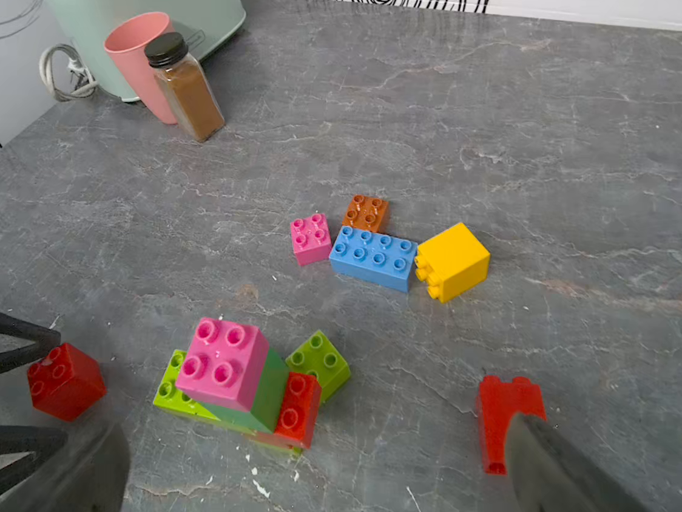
Which way should the wrist shift in the image, left or right, to go from hovering above the blue brick at (370, 256) to hovering above the pink brick at (224, 362)? Answer: Left
If I tell someone standing where the camera is to look right of the blue brick at (370, 256) to find the pink brick at (224, 362), is that correct advice? Answer: No
To stretch a string straight from the camera to one object, which needs the longer string, the pink brick at (224, 362) or the blue brick at (370, 256)? Answer: The blue brick
A horizontal line sweeps up the photo from the bottom edge. Which of the pink brick at (224, 362) or the blue brick at (370, 256) does it touch first? Answer: The pink brick
Suppose the image is rotated 180 degrees. Which of the pink brick at (224, 362) or the blue brick at (370, 256) would end up nearer the bottom edge? Answer: The blue brick
